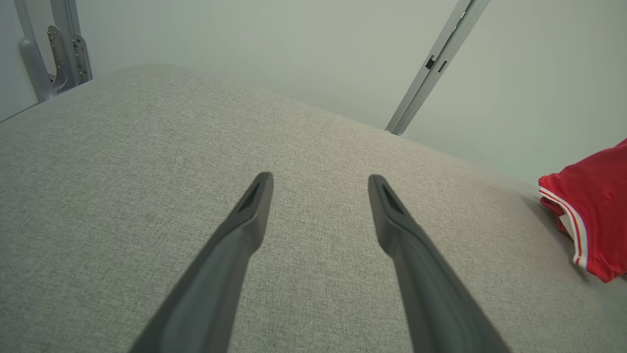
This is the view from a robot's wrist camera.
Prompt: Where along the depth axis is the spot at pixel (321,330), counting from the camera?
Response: 17.2 centimetres.

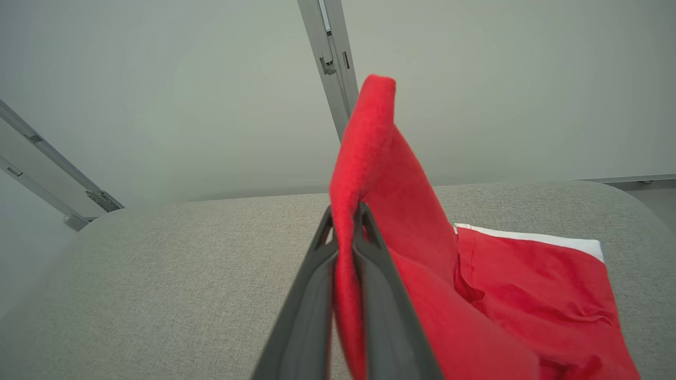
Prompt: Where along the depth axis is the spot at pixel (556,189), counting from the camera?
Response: 35.6 centimetres.

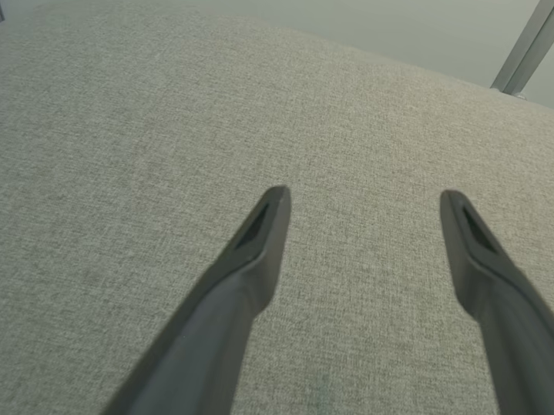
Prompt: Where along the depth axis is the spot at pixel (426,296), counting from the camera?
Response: 19.2 centimetres.

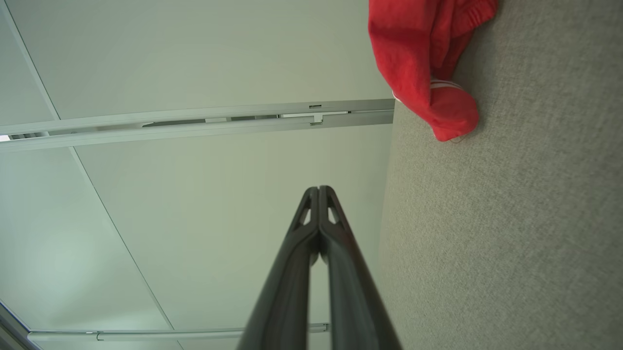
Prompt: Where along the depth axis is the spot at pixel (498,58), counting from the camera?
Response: 13.8 centimetres.

